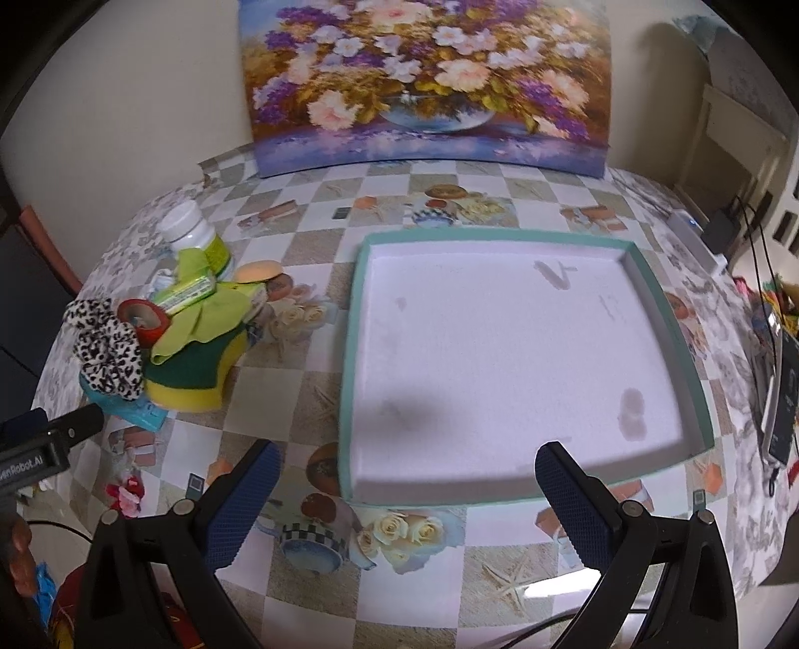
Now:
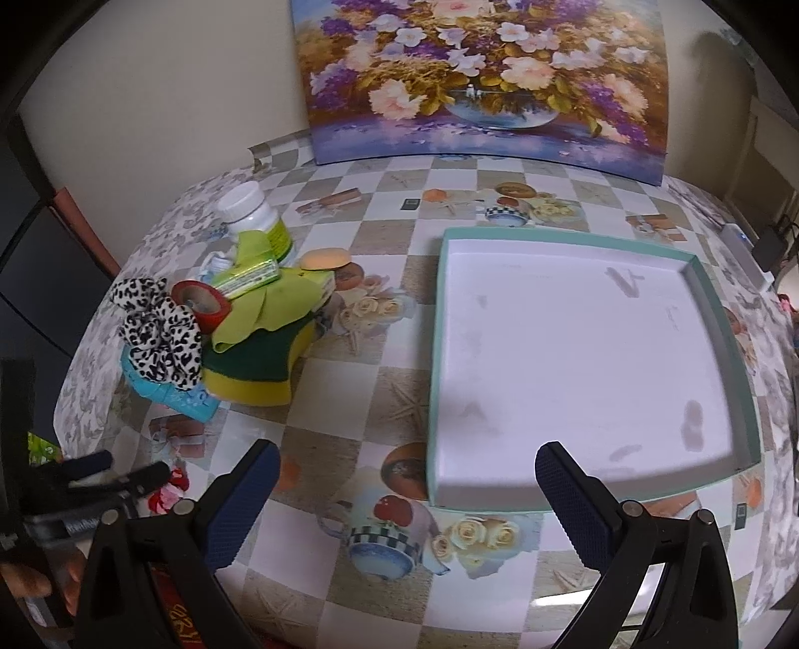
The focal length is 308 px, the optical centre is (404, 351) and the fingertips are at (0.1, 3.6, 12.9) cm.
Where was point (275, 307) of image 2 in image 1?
[209, 320]
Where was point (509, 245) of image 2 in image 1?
[433, 246]
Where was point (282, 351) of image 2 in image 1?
[213, 361]
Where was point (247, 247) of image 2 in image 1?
[186, 264]
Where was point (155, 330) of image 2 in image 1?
[102, 346]
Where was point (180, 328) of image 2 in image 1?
[123, 343]
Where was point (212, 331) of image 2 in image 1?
[152, 345]
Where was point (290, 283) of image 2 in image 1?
[224, 297]
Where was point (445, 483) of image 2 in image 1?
[364, 480]
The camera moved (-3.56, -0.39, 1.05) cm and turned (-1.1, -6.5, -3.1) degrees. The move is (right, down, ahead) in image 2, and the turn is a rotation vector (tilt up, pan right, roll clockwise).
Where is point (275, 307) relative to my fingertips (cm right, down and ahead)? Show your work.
In image 1: (209, 320)
Lens distortion: too large to triangulate
Estimated depth ~ 23.3 cm
Right of the camera ~ -10.4 cm
Down from the camera ~ -3.6 cm
Offset = (right, down, depth) - fingertips = (-10.4, -3.6, 23.3) - (0.1, 3.6, 12.9) = (-10.5, -7.2, 10.4) cm
Between the fingers? no
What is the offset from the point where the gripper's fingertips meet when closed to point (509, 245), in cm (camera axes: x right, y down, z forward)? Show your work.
In image 1: (433, 246)
Lens distortion: too large to triangulate
Estimated depth ~ 26.5 cm
Right of the camera ~ 9.9 cm
Down from the camera ~ -10.0 cm
Offset = (right, down, depth) - fingertips = (9.9, -10.0, 26.5) - (0.1, 3.6, 12.9) = (9.8, -13.6, 13.6) cm
Between the fingers? no
